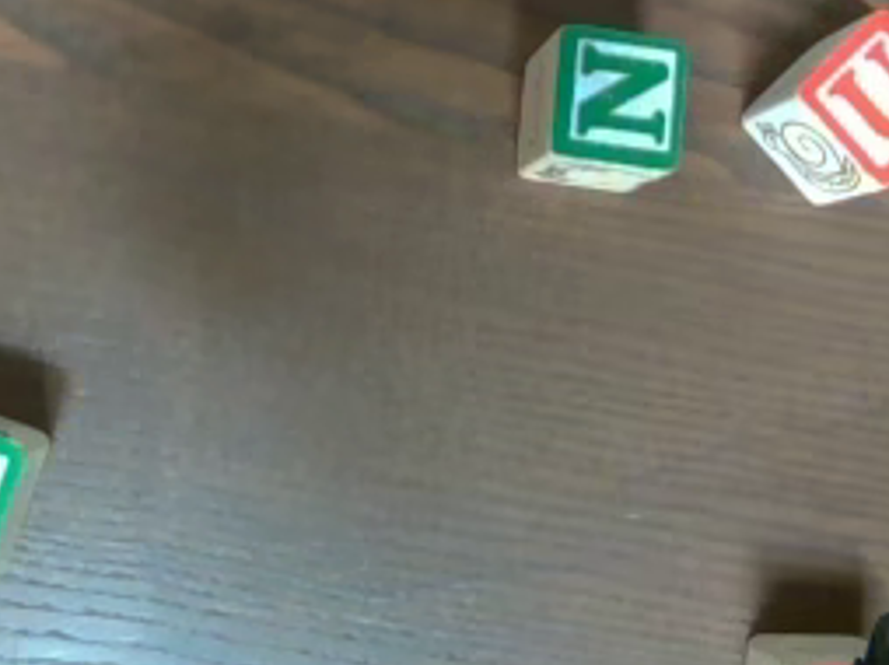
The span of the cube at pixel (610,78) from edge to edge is 3.6 cm.
